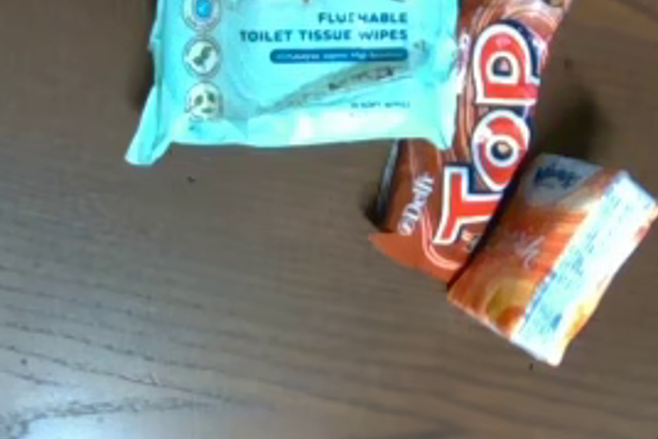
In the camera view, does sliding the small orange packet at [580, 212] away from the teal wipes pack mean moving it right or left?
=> Right
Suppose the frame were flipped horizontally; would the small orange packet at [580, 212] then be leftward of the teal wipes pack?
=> Yes
